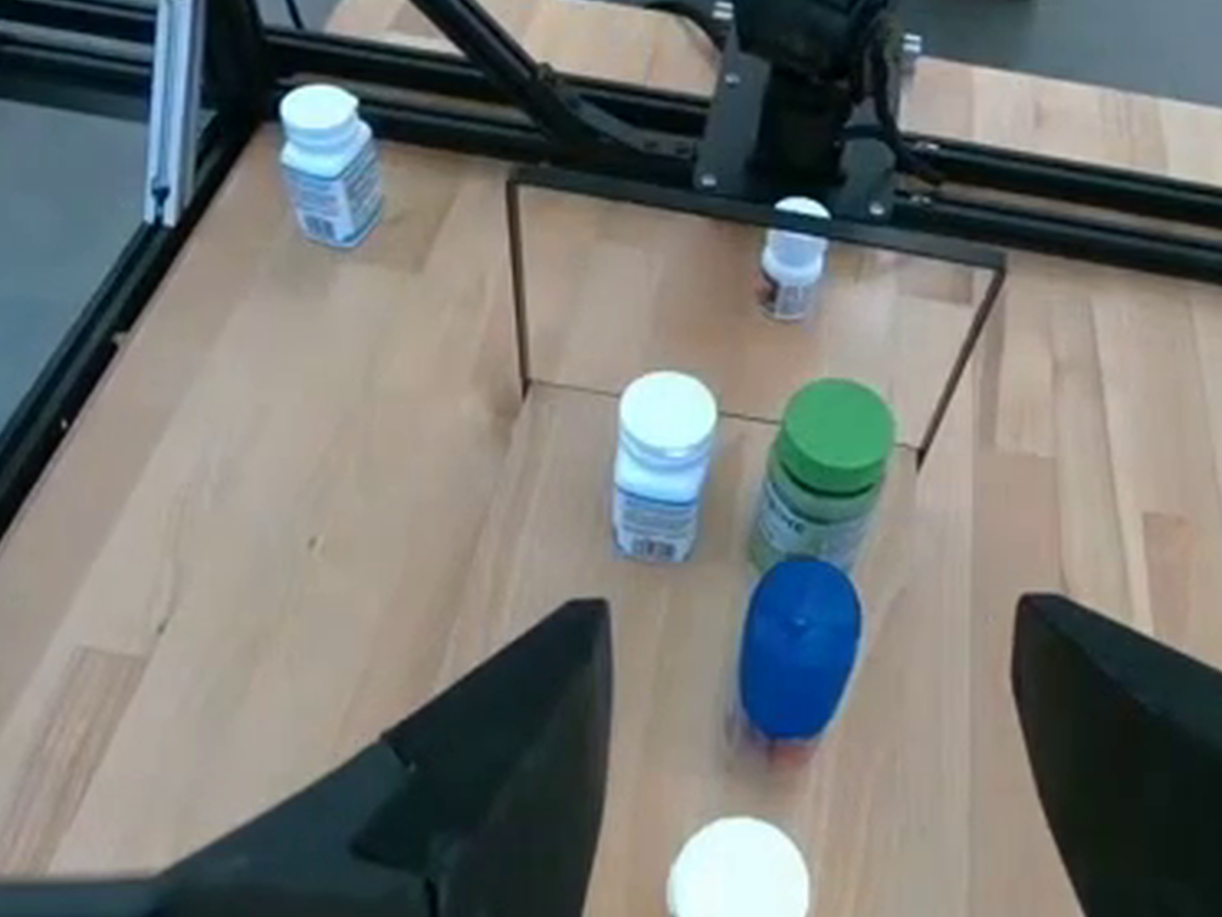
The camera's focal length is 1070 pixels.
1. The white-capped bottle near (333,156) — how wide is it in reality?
5.0 centimeters.
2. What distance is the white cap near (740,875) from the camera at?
34.6 centimeters.
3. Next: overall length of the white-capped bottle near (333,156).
8.8 centimeters.
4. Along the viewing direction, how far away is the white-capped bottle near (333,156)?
59.3 centimeters.
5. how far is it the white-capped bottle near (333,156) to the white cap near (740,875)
45.3 centimeters.
